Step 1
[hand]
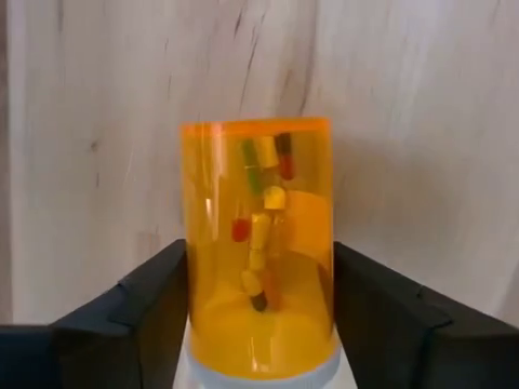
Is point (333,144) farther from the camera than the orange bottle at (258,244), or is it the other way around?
point (333,144)
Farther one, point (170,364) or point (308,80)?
point (308,80)
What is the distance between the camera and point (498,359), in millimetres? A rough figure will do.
~47 mm
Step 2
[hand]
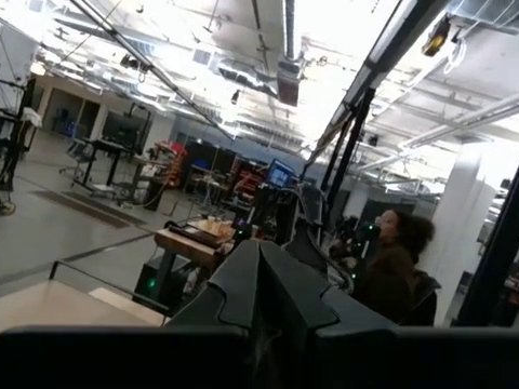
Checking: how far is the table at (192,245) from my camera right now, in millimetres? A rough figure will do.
~1697 mm
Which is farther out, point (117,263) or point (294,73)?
point (294,73)
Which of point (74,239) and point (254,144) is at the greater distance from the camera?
point (254,144)
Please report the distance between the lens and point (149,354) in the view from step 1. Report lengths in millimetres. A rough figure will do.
~62 mm
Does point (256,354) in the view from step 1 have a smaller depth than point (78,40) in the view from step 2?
yes
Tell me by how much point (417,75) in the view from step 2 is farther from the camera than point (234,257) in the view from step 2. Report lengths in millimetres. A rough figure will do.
~3629 mm
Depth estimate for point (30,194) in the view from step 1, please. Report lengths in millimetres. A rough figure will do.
~121 mm
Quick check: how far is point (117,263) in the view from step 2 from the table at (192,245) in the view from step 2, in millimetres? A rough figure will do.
~1843 mm
